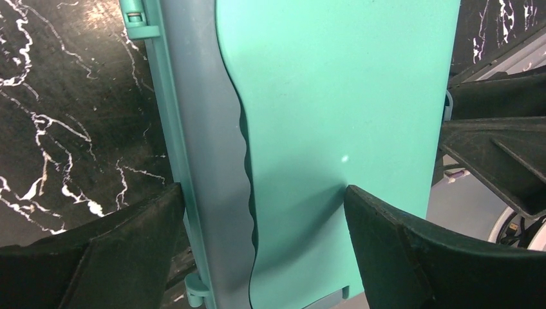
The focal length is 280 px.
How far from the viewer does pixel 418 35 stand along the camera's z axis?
0.459 feet

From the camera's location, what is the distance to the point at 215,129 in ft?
0.350

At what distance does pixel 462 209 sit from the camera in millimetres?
518

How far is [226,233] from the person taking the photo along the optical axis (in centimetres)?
12.3

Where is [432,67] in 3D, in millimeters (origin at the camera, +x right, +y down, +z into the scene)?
(90, -49, 151)

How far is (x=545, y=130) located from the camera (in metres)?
0.164

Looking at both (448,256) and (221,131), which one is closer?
(448,256)

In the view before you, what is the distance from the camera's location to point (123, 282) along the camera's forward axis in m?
0.085

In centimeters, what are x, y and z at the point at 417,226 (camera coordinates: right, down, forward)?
(4.8, 2.2, 8.8)

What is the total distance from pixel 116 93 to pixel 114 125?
2.7 cm

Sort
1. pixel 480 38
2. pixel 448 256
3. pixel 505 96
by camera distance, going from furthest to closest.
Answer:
1. pixel 480 38
2. pixel 505 96
3. pixel 448 256

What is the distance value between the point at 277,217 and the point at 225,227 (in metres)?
0.025

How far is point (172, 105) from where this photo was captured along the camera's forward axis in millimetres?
109

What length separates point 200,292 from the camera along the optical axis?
13.9cm

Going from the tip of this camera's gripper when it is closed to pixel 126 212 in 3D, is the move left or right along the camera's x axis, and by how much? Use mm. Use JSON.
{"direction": "left", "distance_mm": 49}

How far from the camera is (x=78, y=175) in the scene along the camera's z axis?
0.750ft

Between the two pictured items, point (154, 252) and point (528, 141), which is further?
point (528, 141)

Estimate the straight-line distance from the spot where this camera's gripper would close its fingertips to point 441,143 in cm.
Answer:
12.6

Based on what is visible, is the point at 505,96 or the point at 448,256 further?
the point at 505,96

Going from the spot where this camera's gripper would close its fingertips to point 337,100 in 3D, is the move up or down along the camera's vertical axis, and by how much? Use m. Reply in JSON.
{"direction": "up", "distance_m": 0.044}

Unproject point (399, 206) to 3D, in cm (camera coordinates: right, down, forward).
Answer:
(8.2, 3.0, 17.2)

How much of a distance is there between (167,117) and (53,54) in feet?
0.495

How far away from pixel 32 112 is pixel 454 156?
30.1 cm

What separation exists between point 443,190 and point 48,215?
537 millimetres

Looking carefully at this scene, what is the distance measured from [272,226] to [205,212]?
33mm

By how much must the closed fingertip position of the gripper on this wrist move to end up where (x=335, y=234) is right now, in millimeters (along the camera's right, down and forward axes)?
(40, 25, 4)

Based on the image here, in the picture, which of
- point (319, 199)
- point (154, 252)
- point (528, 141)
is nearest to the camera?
point (154, 252)
